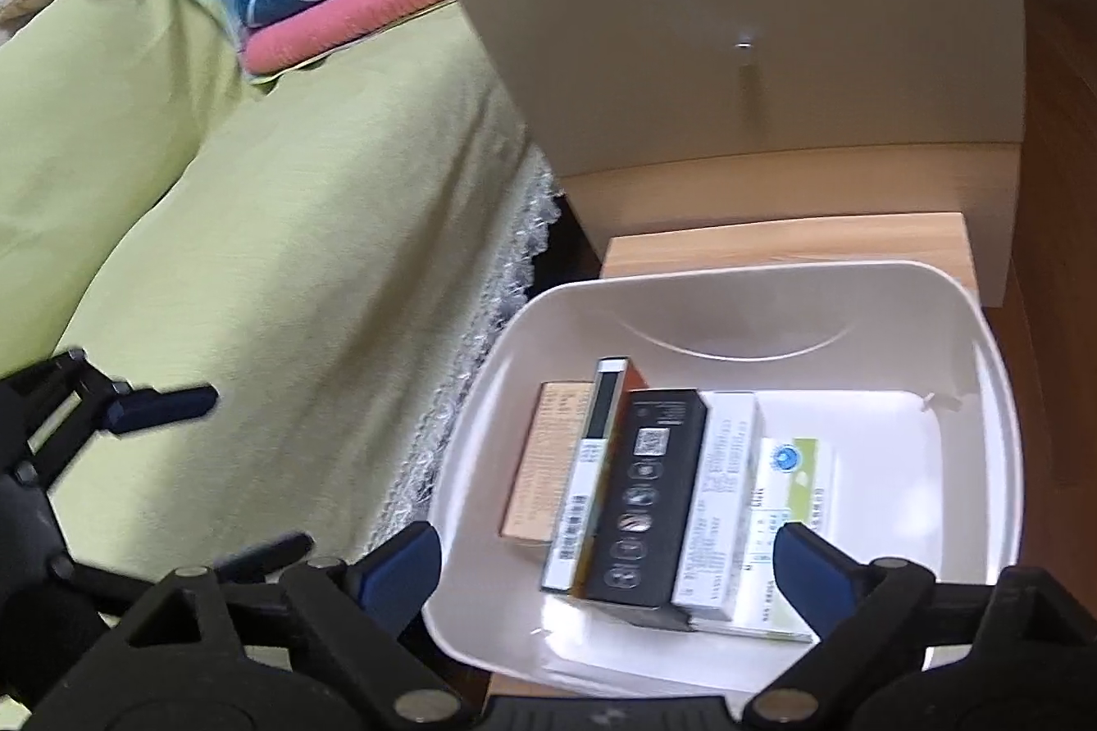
Down or up in the picture: which way must the white bin near (876,358) go to end up at the black box near (653,469)?
down
Which way along the image's horizontal axis does the white bin near (876,358) need to go to meet the black box near (653,469)? Reply with left or right.
left
For grasp planning: is the width of the white carton near (731,443) less than 16 mm?
No
Where the white bin near (876,358) currently is, that's where the white carton near (731,443) should go; what's the move in the camera's left/right, up/down and forward/back directions? I need it in millimetres. No need to be exact. Use signs: + is right and up and forward.
96, 48, 19
